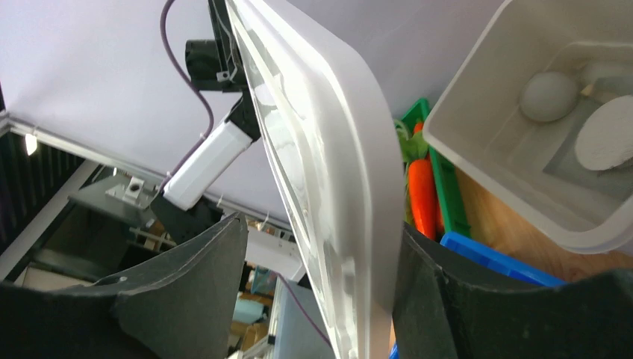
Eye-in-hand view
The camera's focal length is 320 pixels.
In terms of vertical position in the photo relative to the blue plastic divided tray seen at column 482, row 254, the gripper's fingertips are further up.
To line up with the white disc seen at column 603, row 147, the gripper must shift right.
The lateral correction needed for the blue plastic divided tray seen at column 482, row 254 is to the right.
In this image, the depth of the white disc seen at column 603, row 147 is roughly 353 millimeters.
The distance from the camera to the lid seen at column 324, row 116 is 81 millimeters.
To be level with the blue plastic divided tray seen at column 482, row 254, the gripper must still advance 84 millimeters.
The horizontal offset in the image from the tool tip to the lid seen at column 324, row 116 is 9 millimeters to the right.
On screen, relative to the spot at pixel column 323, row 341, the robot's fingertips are higher.
